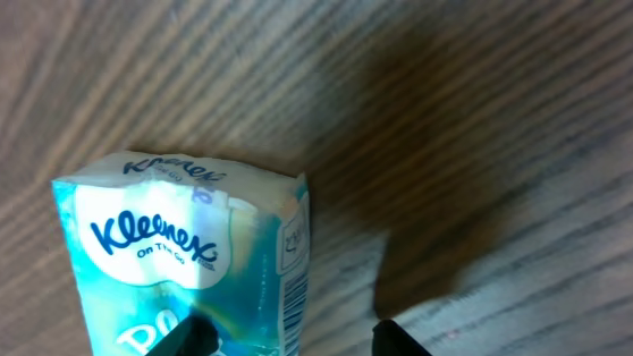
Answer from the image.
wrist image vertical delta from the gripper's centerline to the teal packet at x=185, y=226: Up 3.4 cm
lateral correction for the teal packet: Left 2.4 cm
